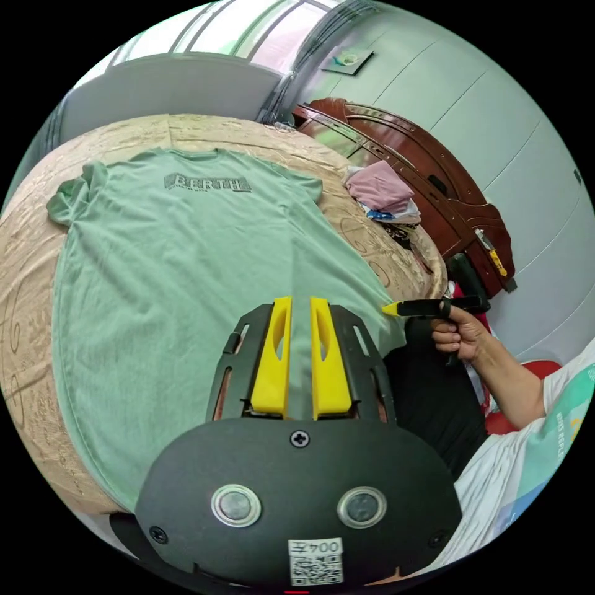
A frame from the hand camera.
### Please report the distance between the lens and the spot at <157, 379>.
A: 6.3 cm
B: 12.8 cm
B

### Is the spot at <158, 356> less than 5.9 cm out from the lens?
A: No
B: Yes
A

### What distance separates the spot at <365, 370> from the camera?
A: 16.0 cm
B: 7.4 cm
B

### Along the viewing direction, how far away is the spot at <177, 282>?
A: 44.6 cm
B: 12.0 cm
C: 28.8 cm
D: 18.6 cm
D

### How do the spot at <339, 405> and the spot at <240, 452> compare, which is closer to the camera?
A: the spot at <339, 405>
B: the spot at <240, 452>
B

